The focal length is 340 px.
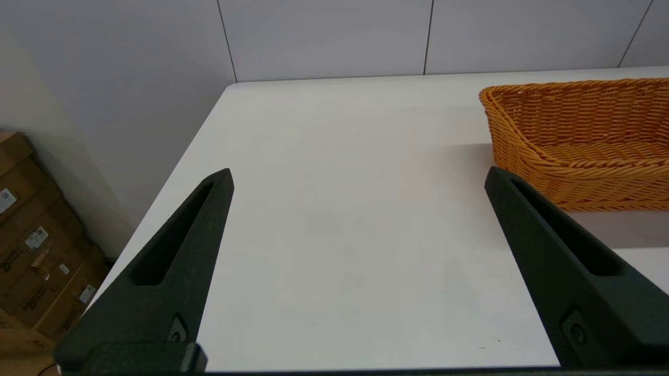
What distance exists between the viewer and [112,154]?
78.1 cm

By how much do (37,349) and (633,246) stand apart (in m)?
1.310

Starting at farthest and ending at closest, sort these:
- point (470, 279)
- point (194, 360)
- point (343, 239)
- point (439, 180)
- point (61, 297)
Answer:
point (61, 297), point (439, 180), point (343, 239), point (470, 279), point (194, 360)

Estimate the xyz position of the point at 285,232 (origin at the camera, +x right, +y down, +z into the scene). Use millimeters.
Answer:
(-61, 45, 380)

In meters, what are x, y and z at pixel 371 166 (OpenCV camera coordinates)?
(0.045, -0.036, 0.470)

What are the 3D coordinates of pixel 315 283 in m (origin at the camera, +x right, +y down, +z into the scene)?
(-0.023, 0.088, 0.328)

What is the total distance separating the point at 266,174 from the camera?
0.461m

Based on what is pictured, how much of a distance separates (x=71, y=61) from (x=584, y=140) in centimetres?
91.0

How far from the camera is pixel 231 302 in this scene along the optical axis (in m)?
0.314

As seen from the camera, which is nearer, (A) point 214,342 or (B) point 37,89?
(A) point 214,342

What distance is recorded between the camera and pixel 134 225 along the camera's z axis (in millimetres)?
936

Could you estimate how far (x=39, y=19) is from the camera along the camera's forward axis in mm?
592

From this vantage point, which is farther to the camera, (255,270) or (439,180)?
(439,180)

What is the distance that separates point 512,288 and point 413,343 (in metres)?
0.116

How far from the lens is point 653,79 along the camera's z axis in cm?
45.2

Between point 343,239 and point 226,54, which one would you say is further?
point 226,54

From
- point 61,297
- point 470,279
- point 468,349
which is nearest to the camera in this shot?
point 468,349

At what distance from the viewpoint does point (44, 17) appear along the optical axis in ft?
1.936

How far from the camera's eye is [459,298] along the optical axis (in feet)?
1.024

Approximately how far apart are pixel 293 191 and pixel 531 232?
0.354m

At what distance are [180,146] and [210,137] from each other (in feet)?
0.941

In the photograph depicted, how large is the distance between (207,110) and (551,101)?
63.6 centimetres

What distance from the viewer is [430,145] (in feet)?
1.662
